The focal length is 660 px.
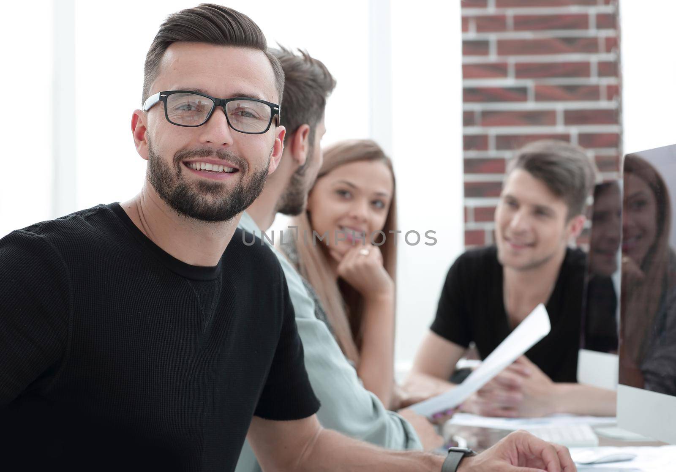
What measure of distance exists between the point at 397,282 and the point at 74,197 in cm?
144

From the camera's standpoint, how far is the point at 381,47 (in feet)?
9.48

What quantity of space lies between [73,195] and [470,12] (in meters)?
1.81

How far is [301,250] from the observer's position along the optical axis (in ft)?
6.20

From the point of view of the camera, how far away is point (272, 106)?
3.10ft

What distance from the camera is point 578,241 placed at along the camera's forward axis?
108 inches

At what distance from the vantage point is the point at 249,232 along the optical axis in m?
1.20

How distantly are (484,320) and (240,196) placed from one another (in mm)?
1511

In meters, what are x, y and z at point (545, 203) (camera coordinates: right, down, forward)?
(0.68, -0.11, 2.16)

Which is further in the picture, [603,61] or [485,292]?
[603,61]

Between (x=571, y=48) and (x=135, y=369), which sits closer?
(x=135, y=369)

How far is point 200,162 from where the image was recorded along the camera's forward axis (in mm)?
896

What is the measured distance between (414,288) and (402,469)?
1863 millimetres

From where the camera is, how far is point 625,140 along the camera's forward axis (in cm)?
269

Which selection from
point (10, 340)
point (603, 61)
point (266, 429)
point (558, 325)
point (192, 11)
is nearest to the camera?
point (10, 340)

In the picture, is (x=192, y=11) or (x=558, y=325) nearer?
(x=192, y=11)

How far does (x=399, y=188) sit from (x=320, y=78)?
53.2 inches

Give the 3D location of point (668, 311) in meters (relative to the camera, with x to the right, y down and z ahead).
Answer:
(0.52, 0.12, 1.05)

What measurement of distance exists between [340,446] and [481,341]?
1268mm

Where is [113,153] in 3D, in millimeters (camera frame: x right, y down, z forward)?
(-931, -343, 2750)

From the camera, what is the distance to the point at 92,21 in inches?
108

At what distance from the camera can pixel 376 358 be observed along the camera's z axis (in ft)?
5.79

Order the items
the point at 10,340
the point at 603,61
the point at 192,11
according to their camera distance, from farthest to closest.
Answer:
the point at 603,61, the point at 192,11, the point at 10,340
